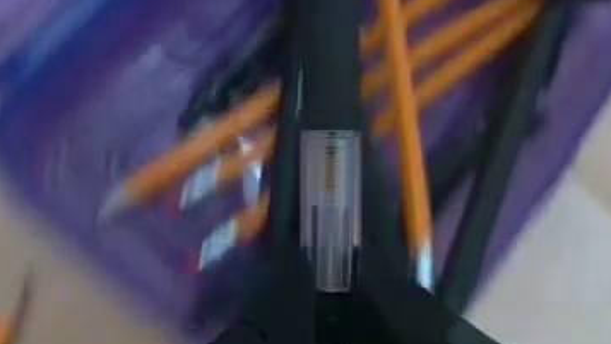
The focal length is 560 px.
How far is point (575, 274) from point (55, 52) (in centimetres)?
20.1

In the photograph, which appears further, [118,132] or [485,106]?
[485,106]

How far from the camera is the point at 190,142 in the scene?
18.4 centimetres

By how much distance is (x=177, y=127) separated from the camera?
185mm

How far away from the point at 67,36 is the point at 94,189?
49 mm

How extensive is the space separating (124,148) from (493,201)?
120mm

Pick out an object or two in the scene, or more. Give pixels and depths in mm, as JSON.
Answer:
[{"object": "black pen", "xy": [322, 120], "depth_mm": 98}]

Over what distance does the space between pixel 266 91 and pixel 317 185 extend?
97 millimetres

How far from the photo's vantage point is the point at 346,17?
0.333ft

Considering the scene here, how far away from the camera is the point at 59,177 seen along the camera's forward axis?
17.6 cm

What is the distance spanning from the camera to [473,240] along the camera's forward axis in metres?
0.17

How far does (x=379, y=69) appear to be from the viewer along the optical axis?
190mm

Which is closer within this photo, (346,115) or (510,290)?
(346,115)

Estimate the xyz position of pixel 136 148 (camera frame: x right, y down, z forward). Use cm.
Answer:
(-5.6, -0.8, 18.2)

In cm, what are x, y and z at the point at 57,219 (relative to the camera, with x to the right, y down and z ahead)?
(-8.0, 1.5, 17.5)

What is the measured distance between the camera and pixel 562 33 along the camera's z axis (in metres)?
0.22

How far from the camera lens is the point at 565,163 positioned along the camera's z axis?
0.604ft

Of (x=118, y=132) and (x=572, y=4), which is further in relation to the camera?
(x=572, y=4)
